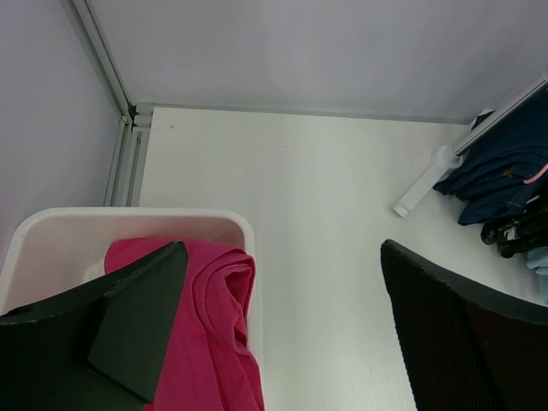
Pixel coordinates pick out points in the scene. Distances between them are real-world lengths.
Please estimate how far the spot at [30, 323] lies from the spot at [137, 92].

approximately 27.5 in

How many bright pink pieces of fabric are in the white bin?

There is one bright pink piece of fabric in the bin.

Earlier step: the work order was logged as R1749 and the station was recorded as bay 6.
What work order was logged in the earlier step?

The work order was logged as R1749.

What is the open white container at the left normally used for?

Holding or storing things.

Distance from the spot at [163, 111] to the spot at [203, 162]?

approximately 5.8 in

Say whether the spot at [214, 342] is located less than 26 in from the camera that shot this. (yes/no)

yes

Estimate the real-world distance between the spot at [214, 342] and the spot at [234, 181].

approximately 14.5 in

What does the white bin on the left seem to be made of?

It seems to be made of plastic.

